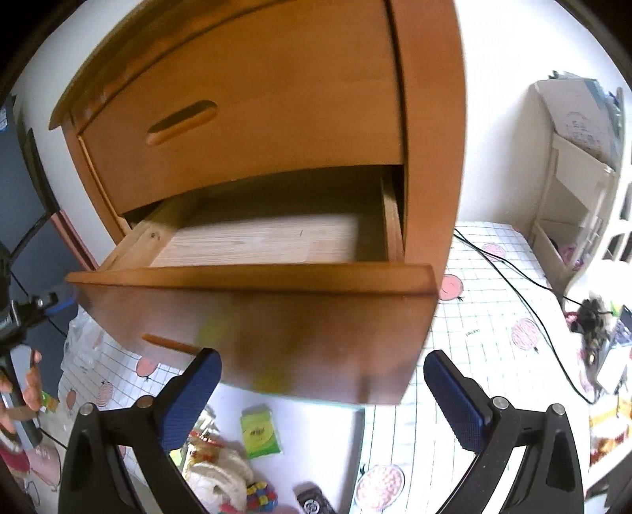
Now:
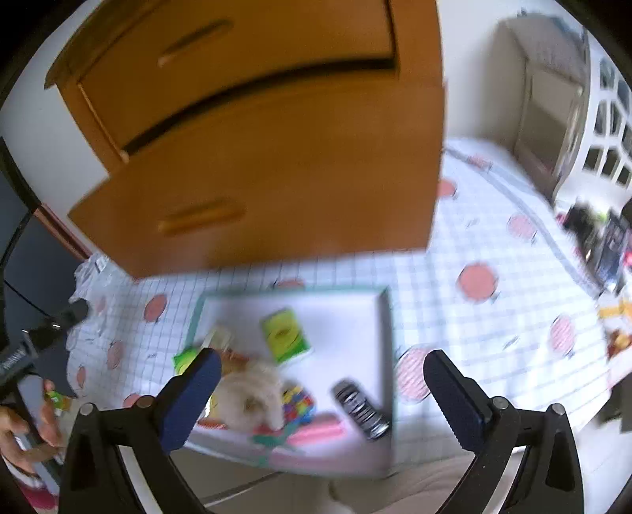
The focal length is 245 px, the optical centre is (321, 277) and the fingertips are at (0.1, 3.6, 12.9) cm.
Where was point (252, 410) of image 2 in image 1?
[220, 494]
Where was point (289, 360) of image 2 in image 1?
[260, 457]
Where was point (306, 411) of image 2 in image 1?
[268, 503]
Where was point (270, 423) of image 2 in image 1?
[234, 506]
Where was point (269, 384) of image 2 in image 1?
[238, 476]
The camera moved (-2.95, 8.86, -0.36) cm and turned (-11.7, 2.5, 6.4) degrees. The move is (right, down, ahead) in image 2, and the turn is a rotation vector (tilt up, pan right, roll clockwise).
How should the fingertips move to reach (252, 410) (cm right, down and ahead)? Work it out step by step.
Same point in image 1: (220, 494)
Lens distortion: too large to triangulate
Estimated depth ≈ 26.0 cm
Right of the camera ≈ -8.4 cm
Down from the camera ≈ 16.4 cm
Offset = (right, down, depth) − fingertips = (-8.4, 16.4, 26.0) − (0.1, 3.6, 12.9) = (-8.5, 12.8, 13.1) cm
Between the fingers? no
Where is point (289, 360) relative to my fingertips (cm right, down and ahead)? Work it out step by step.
Same point in image 1: (260, 457)
Lens distortion: too large to triangulate
Estimated depth ≈ 29.8 cm
Right of the camera ≈ -4.0 cm
Down from the camera ≈ 10.6 cm
Offset = (right, down, depth) − fingertips = (-4.0, 10.6, 29.8) − (0.1, 3.6, 12.9) = (-4.1, 7.0, 16.9) cm
Between the fingers? no
